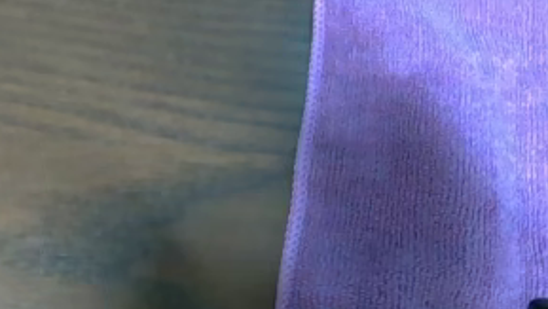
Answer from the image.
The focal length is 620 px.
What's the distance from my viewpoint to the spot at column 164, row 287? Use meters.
0.193 metres
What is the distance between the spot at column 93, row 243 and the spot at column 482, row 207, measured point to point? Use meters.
0.128 metres
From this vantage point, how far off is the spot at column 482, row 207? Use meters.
0.212 metres
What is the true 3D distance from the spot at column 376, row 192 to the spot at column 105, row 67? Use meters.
0.105 metres
